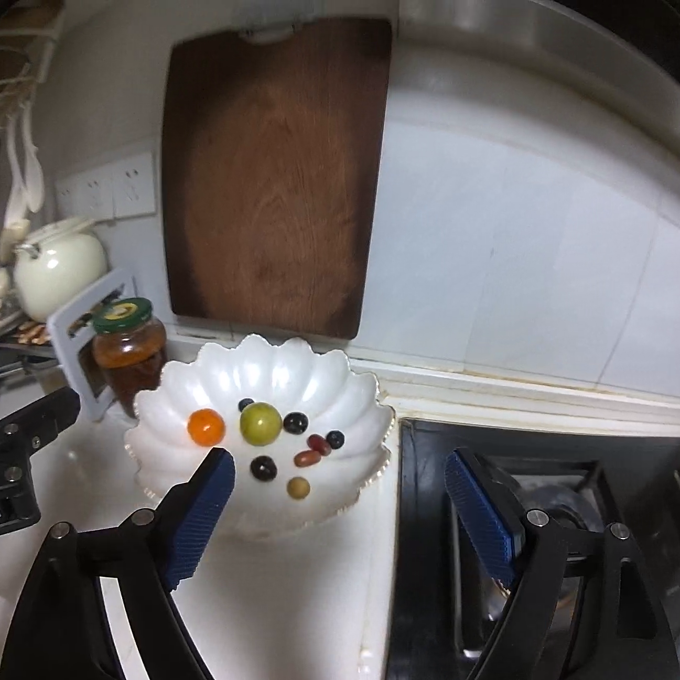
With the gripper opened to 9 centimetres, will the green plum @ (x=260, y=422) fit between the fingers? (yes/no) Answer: yes
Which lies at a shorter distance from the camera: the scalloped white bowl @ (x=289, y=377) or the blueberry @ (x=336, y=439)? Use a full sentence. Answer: Between the scalloped white bowl @ (x=289, y=377) and the blueberry @ (x=336, y=439), the one more in the foreground is the blueberry.
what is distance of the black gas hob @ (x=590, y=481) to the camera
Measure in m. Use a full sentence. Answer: Along the camera's viewing axis, the black gas hob @ (x=590, y=481) is 0.263 metres out.
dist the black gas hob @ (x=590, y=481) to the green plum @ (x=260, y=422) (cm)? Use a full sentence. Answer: The direct distance between the black gas hob @ (x=590, y=481) and the green plum @ (x=260, y=422) works out to 38.0 centimetres.
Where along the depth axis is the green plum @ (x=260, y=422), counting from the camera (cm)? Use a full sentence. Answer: Along the camera's viewing axis, the green plum @ (x=260, y=422) is 33.7 centimetres out.
